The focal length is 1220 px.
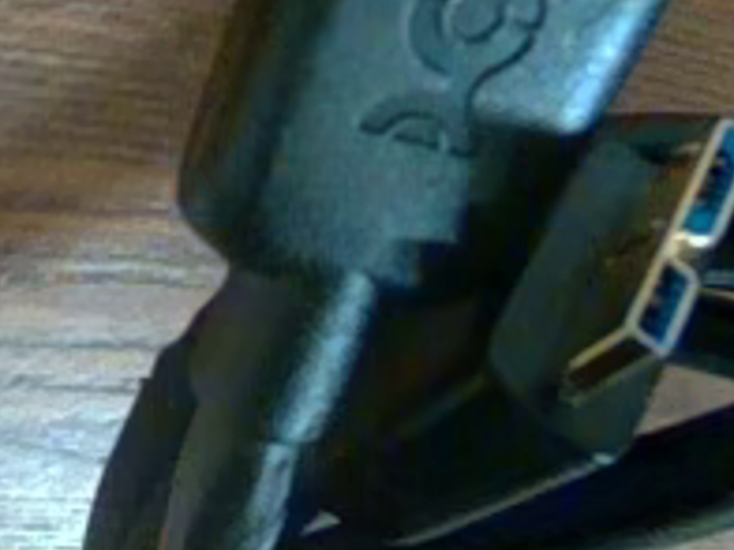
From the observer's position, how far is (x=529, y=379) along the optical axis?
79mm

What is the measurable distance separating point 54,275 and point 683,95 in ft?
0.32

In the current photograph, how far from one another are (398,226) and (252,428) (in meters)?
0.02

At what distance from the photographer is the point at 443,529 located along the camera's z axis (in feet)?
0.29

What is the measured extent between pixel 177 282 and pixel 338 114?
8.1 cm

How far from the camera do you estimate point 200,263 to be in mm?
151

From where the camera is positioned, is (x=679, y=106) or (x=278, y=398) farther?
(x=679, y=106)

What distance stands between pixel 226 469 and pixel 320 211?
0.02 metres

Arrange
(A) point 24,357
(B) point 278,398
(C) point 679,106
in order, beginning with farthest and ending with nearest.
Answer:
1. (C) point 679,106
2. (A) point 24,357
3. (B) point 278,398

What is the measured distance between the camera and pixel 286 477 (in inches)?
3.17

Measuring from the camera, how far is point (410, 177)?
7.5cm

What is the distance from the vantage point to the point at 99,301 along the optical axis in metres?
0.14

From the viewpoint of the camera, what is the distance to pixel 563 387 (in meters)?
0.08

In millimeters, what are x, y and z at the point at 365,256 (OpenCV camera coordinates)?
(0, -1, 77)

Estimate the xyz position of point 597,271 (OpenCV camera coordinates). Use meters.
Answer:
(0.014, 0.000, 0.080)

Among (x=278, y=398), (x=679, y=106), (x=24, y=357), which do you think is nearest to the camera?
(x=278, y=398)

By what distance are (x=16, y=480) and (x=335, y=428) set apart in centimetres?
7.6

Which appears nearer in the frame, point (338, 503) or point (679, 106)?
point (338, 503)

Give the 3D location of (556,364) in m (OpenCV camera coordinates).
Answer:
(0.011, 0.006, 0.079)

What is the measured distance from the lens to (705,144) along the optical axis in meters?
0.08

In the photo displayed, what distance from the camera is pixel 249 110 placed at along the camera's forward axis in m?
0.07

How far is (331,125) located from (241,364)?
17mm

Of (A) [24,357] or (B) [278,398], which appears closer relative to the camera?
(B) [278,398]
